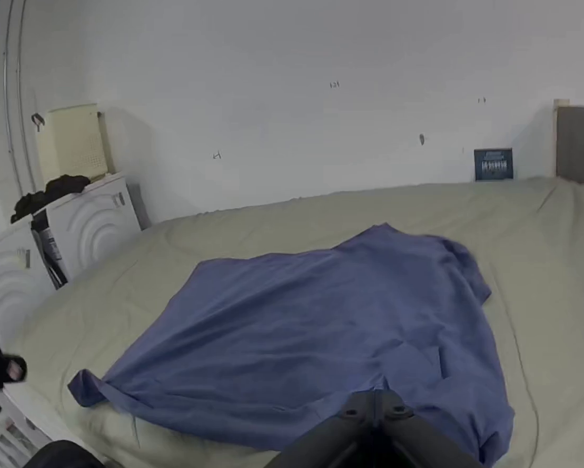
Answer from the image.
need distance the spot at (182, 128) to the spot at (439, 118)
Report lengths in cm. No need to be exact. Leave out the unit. 127
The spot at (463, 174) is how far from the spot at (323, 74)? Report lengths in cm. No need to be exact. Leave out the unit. 76
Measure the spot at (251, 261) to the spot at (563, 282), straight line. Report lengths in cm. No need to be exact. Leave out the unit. 65
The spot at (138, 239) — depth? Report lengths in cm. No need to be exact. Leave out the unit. 137
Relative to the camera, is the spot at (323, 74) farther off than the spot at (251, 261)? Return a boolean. true
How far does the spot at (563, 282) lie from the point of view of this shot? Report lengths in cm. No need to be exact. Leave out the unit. 34
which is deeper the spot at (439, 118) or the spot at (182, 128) spot at (182, 128)
